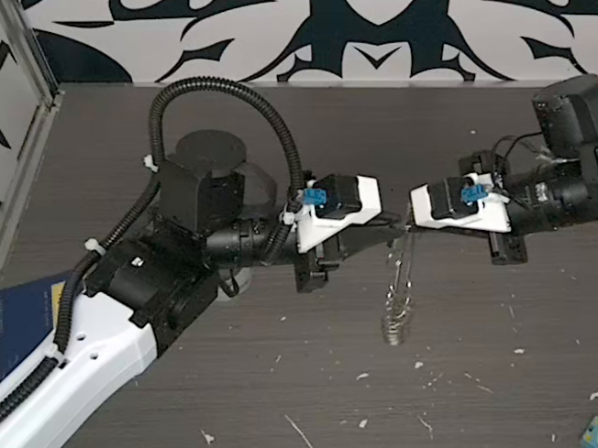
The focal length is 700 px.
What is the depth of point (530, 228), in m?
0.602
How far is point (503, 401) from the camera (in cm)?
88.4
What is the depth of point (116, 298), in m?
0.518
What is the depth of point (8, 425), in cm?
44.3
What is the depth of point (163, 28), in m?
1.184
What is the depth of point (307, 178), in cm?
62.9
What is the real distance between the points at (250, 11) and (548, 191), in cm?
71.3
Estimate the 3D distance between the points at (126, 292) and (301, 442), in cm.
41.6
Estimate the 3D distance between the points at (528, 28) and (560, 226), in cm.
65.9
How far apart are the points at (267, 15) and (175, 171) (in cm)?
67.4
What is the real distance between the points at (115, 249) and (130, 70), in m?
0.768
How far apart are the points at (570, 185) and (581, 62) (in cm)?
73.3
